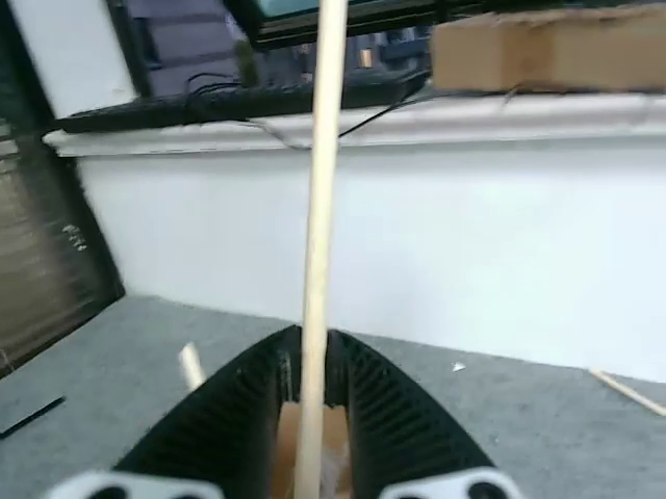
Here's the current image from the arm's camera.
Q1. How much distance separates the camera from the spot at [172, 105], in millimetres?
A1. 490

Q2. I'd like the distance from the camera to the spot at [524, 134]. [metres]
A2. 0.35

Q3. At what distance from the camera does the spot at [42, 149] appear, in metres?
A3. 0.62

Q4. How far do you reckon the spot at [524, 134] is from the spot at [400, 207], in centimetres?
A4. 14

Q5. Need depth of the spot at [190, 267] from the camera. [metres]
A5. 0.63

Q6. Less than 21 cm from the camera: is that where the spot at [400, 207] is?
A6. no

